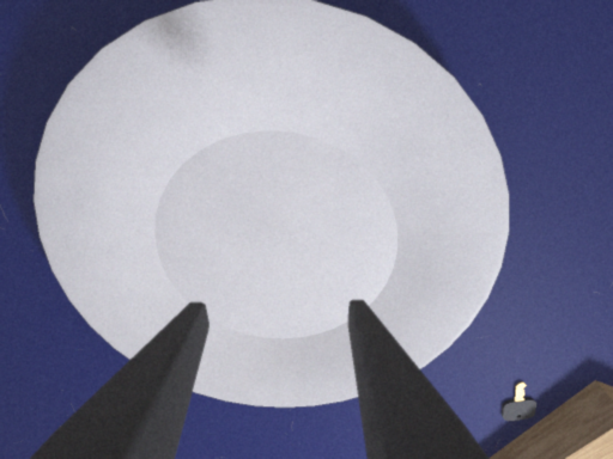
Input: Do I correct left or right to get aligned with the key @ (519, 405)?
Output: Right.
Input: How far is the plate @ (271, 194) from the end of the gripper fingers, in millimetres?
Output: ~80 mm.
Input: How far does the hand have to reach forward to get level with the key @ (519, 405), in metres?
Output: ~0.075 m.
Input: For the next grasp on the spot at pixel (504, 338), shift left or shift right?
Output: Right.
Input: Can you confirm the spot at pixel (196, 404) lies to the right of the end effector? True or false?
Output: False.
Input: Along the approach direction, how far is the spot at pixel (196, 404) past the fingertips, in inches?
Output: ~3.3 in.
